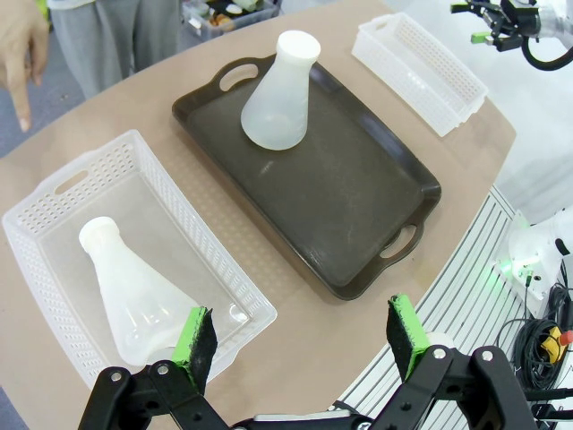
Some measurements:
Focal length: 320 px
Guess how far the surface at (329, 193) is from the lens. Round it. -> approx. 48 cm
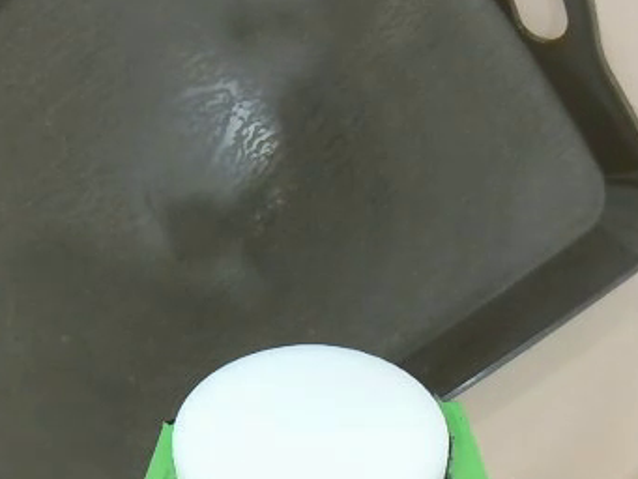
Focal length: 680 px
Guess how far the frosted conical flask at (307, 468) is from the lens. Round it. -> approx. 11 cm
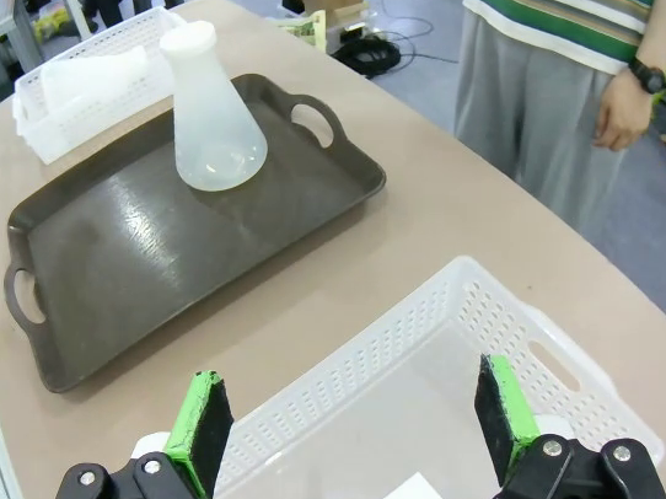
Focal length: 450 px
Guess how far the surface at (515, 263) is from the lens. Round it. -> approx. 40 cm
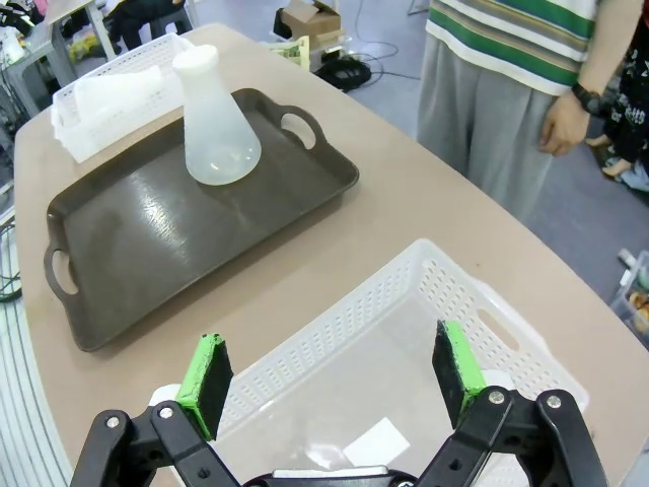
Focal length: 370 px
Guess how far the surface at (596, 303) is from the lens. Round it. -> approx. 35 cm
